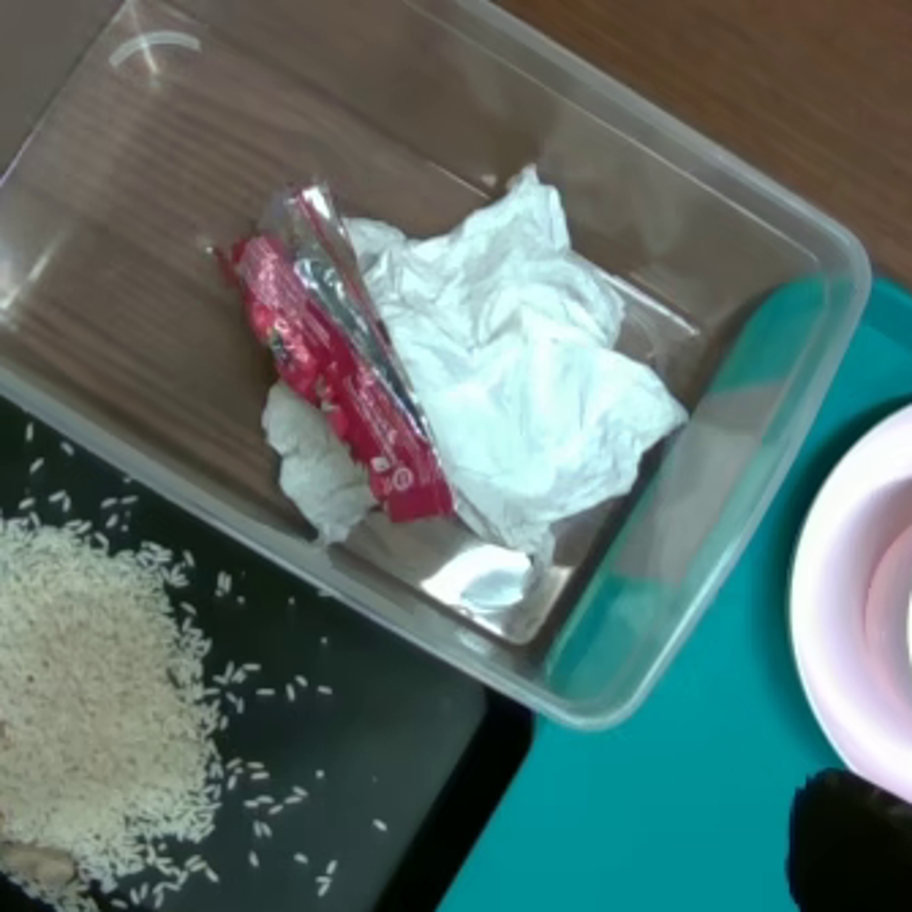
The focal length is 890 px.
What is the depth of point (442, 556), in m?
0.36
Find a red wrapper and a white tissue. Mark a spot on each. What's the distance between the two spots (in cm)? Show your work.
Red wrapper: at (295, 262), depth ~ 32.2 cm
White tissue: at (548, 409), depth ~ 34.8 cm
Offset across the image ~ 11.0 cm
Depth offset = 34.8 - 32.2 = 2.6 cm
Straight-line distance = sqrt(offset across the image**2 + depth offset**2) = sqrt(11.0**2 + 2.6**2) = 11.3 cm
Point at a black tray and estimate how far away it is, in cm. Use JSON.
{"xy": [415, 739], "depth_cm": 36.2}
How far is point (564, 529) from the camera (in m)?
0.36
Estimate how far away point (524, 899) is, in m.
0.36
